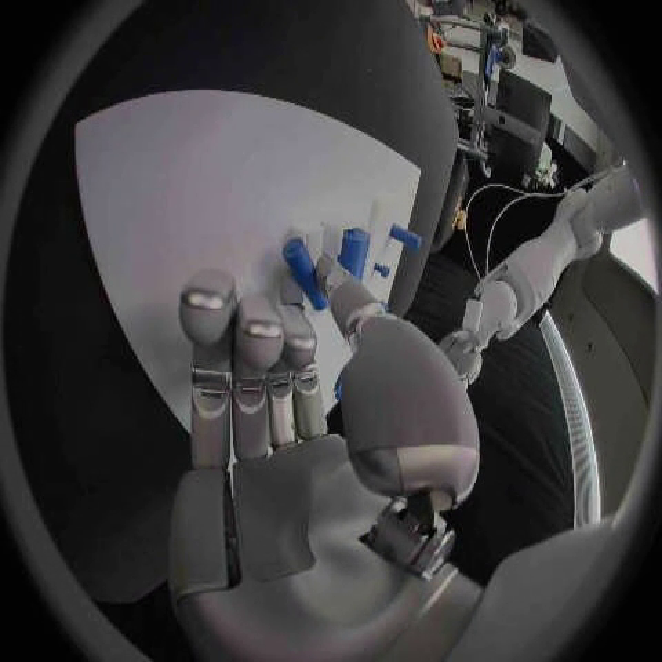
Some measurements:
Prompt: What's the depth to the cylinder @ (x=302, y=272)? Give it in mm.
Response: 125 millimeters

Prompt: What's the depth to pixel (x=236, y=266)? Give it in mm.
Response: 103 millimeters

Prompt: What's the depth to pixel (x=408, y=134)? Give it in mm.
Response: 185 millimeters

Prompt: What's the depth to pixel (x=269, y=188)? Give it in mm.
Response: 96 millimeters

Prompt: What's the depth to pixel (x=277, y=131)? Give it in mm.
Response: 81 millimeters

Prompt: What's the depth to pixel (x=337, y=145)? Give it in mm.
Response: 115 millimeters

